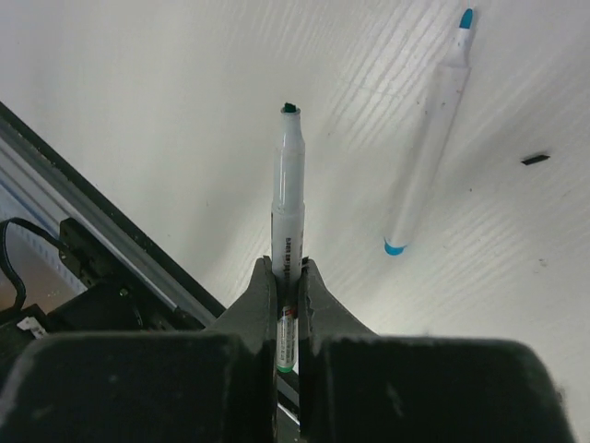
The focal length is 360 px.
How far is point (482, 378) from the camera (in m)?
0.03
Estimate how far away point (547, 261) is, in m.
0.16
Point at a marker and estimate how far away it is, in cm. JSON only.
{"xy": [452, 73], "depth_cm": 14.2}
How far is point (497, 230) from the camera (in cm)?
16.5
